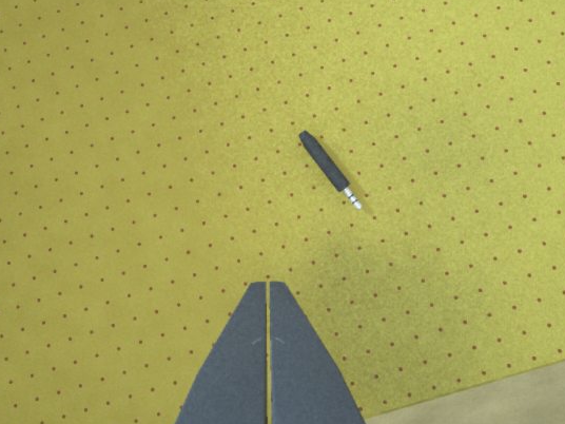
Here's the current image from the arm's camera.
Tell me how far into the scene the plug located at 328,166 sits, measured from the camera. [millimeters] Roughly is fine. Digits only. 224
how far away is the plug located at 328,166 from the spot at pixel 299,229
[millimeters] Roughly is fine. Digits only. 39
The spot at pixel 299,229 is how far from the camera in millimeters? Roughly is fine. Digits only. 230
How far does the spot at pixel 559,179 sit from the spot at pixel 505,62 in millimeters? Roughly is fine. Digits only. 71
